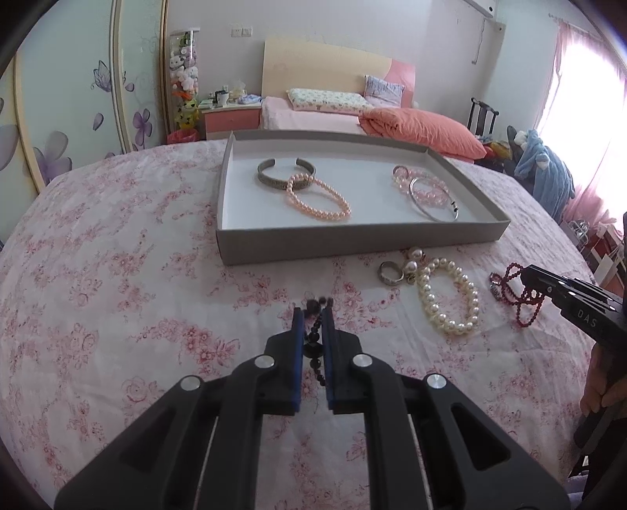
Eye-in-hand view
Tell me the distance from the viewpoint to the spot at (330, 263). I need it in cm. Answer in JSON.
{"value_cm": 19.0}
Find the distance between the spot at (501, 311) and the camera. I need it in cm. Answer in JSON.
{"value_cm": 17.3}
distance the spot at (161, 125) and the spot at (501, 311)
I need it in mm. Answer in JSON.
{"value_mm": 2334}
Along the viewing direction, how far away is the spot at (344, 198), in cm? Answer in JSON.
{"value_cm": 25.3}
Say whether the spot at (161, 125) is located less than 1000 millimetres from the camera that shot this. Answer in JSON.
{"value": false}
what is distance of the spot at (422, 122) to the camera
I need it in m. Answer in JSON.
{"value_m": 1.074}
